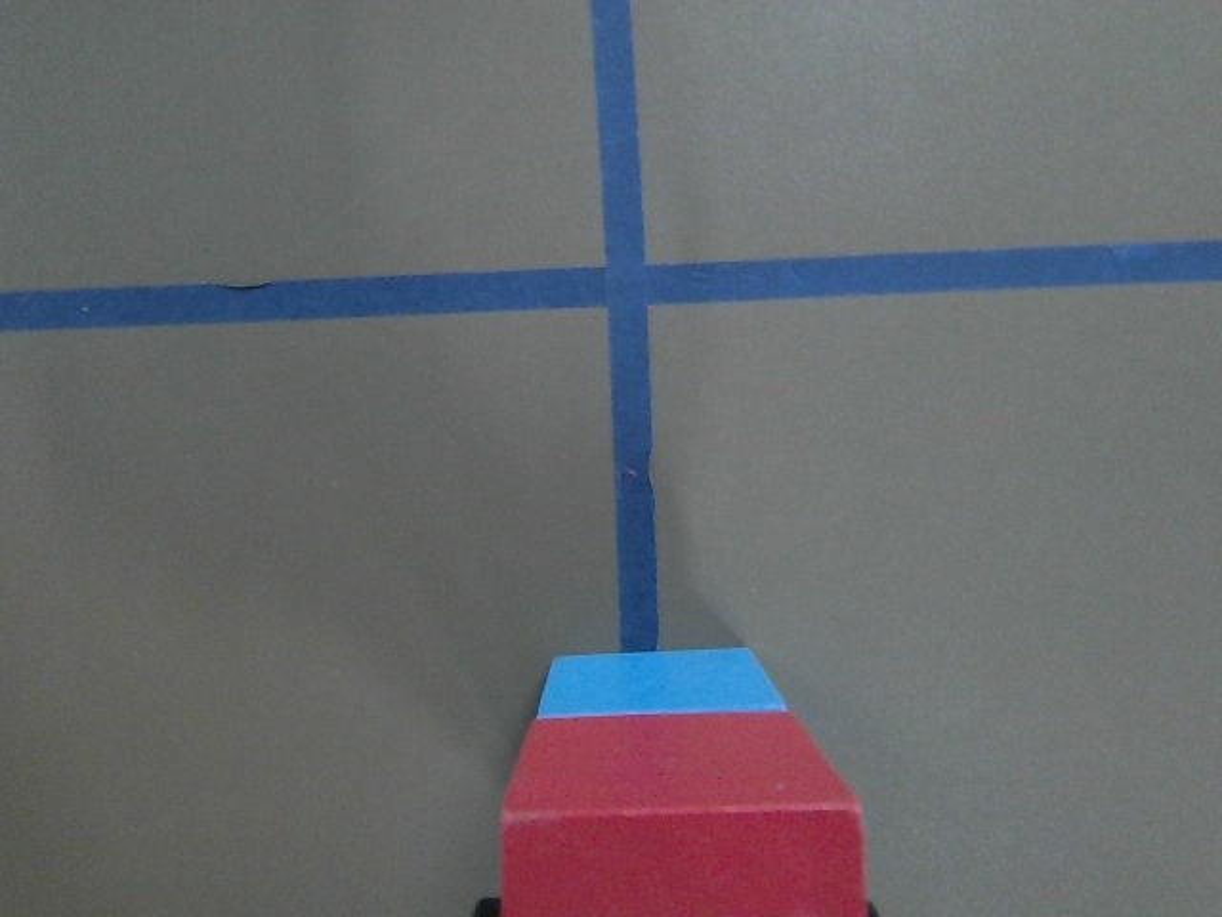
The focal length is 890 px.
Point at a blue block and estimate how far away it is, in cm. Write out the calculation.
Pixel: (690, 679)
Edges: (544, 686), (769, 679)
Size in pixels = sqrt((769 - 544)**2 + (686 - 679)**2) = 225 px
True size ~ 5.0 cm
Depth = focal length * true size / size in pixels = 890 * 5.0 / 225 = 19.8 cm
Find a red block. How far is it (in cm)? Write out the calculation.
Pixel: (694, 812)
Edges: (503, 814), (860, 814)
Size in pixels = 860 - 503 = 357 px
True size ~ 5.6 cm
Depth = focal length * true size / size in pixels = 890 * 5.6 / 357 = 14.0 cm
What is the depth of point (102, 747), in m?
0.23
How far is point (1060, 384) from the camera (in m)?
0.22
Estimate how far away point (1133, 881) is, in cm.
22.7
